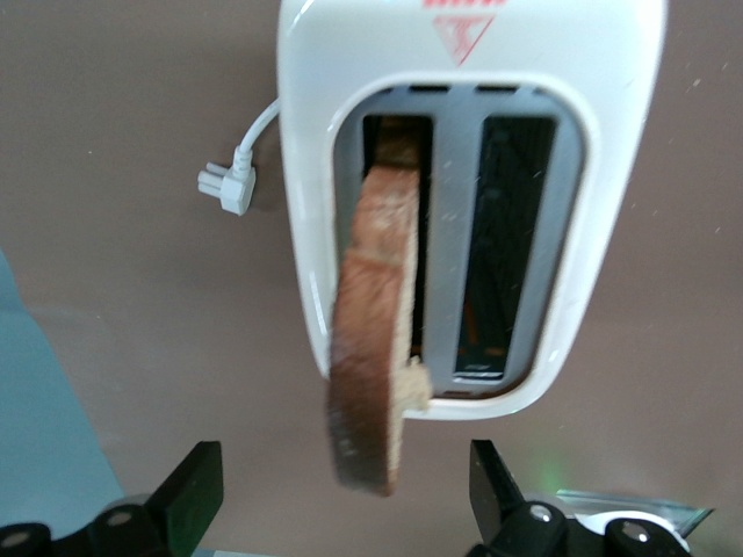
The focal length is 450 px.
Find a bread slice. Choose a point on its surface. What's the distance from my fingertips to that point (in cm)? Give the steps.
Where the fingertips would meet: pixel (347, 453), depth ≈ 16.4 cm
Bread slice: pixel (377, 382), depth ≈ 12.1 cm
Forward = object depth - fingertip depth = 12.1 - 16.4 = -4.3 cm
Right of the fingertips ≈ 1.1 cm
Down from the fingertips ≈ -3.6 cm
Distance = √(forward² + right² + down²) = √((-4.3)² + 1.1² + (-3.6)²) = 5.7 cm
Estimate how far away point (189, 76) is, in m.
0.299
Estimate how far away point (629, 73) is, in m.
0.136
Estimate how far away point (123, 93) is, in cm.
30.9
